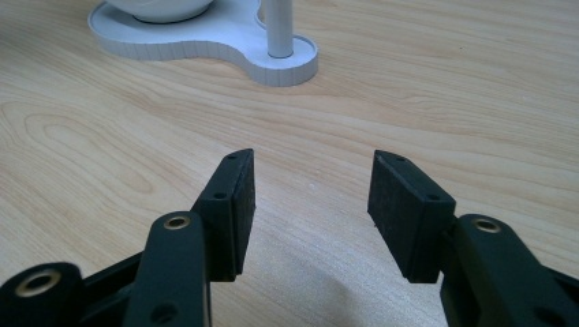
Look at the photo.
The depth at pixel (63, 225) is 5.7 inches.
Relative to the camera, pixel (253, 172) sits at a depth of 4.1 inches.
The distance of pixel (332, 68) from the smooth white plastic stand seen at (226, 41) is about 3.5 inches.
